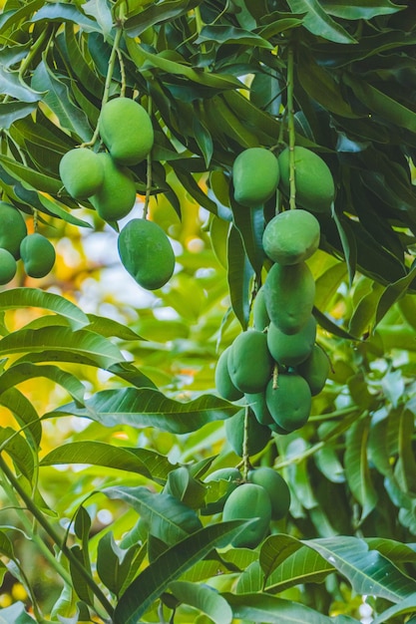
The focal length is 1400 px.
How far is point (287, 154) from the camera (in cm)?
196.8
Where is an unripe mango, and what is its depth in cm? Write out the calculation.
Pixel: (289, 296)
Opposite edges: (289, 333), (290, 264)
Apparent span = √((290 - 289)² + (333 - 264)²) = 69 px
Actual span ≈ 9.5 cm
Distance from the camera = focal length × actual span / apparent span = 1400 × 9.5 / 69 = 192.8 cm
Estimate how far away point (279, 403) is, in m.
2.03
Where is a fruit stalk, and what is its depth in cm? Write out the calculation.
Pixel: (291, 125)
Opposite edges: (289, 45), (291, 208)
Apparent span = √((291 - 289)² + (208 - 45)²) = 163 px
Actual span ≈ 23.2 cm
Distance from the camera = focal length × actual span / apparent span = 1400 × 23.2 / 163 = 199.3 cm
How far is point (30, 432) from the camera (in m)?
2.22
